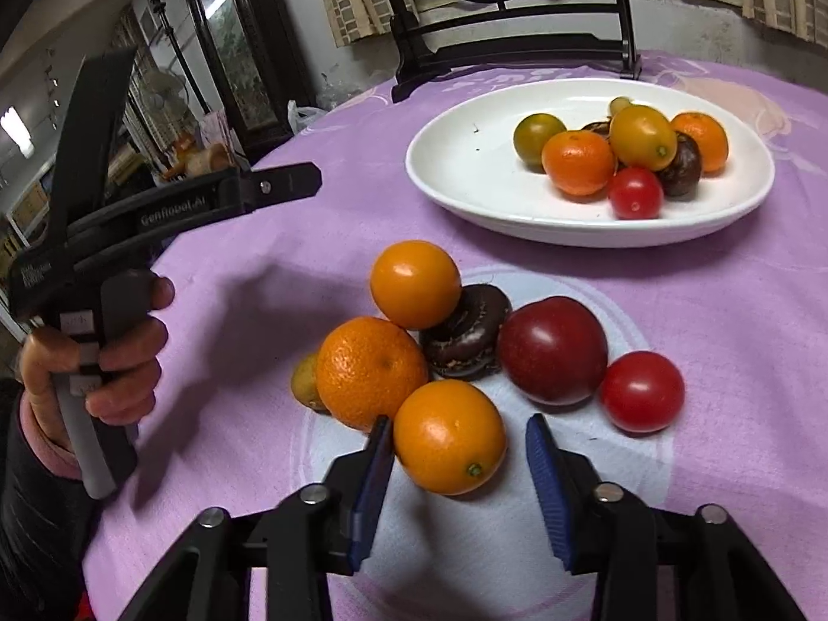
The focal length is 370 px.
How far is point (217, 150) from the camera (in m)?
1.340
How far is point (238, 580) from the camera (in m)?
0.055
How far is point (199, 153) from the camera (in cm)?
140.6
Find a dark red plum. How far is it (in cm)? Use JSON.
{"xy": [554, 350], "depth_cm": 11.3}
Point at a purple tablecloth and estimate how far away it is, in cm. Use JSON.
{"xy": [764, 330], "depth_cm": 12.4}
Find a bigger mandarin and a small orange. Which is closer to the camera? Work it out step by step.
Bigger mandarin: at (372, 372), depth ≈ 12.5 cm
Small orange: at (449, 436), depth ≈ 10.3 cm
Depths: 10.3 < 12.5
Answer: small orange
